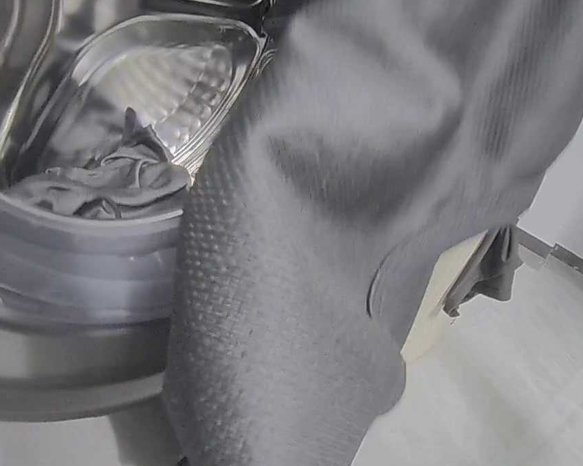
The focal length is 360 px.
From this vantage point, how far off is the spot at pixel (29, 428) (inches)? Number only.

6.0

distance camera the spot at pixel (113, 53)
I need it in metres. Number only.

0.336

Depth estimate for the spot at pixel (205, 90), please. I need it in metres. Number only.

0.460

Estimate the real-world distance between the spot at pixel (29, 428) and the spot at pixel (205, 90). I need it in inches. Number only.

17.2

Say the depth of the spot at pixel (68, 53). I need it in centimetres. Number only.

29.7

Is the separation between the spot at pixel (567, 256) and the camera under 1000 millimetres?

no

